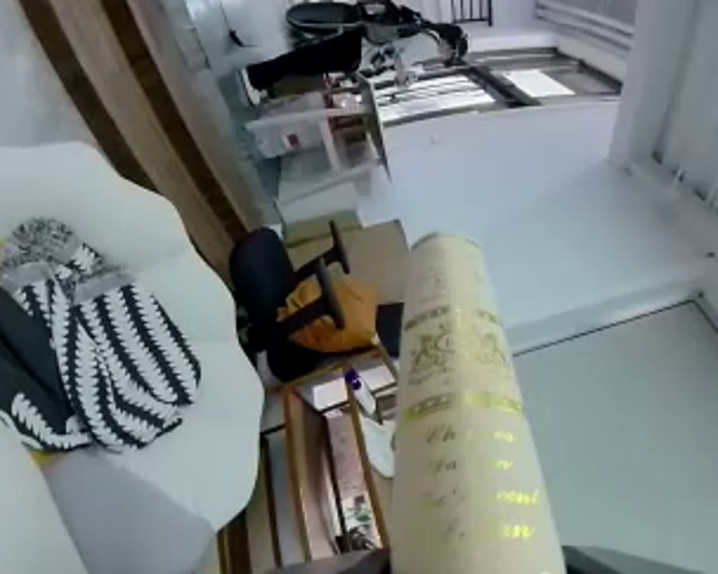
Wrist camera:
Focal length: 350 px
The camera sees the point at <471, 76> at a depth of 496cm.
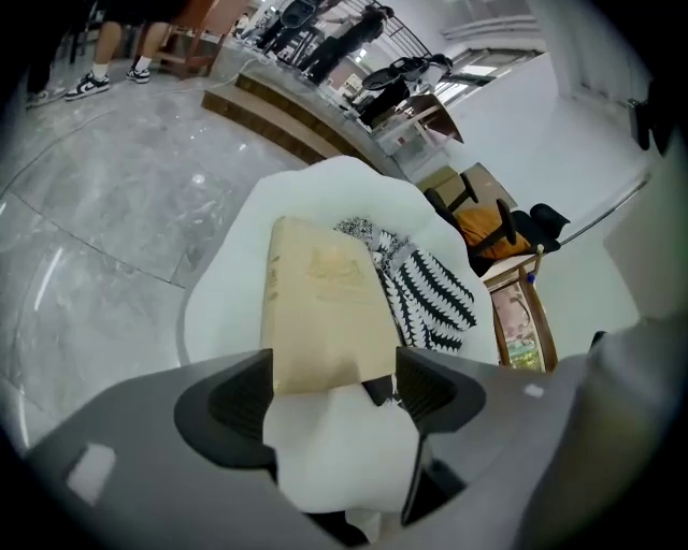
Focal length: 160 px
The camera sees the point at <448, 334> at a depth of 40cm.
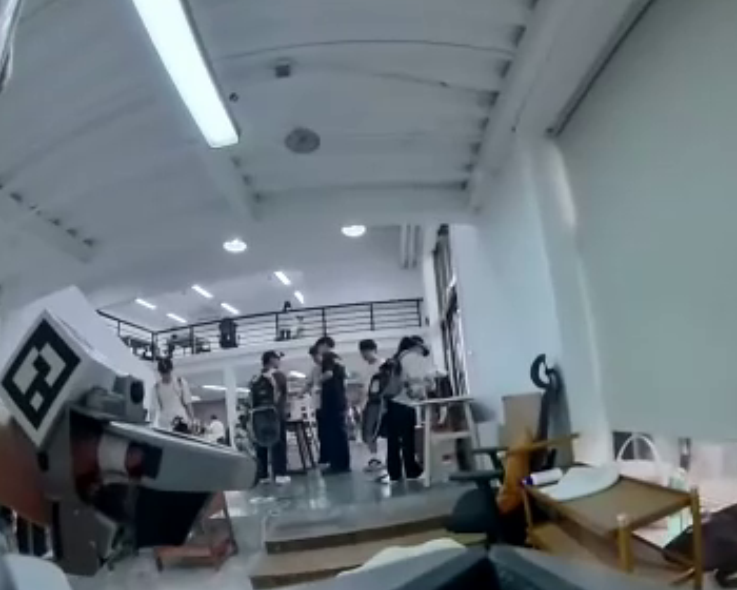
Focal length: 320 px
The camera sees the point at <316, 125> at a depth of 232cm.
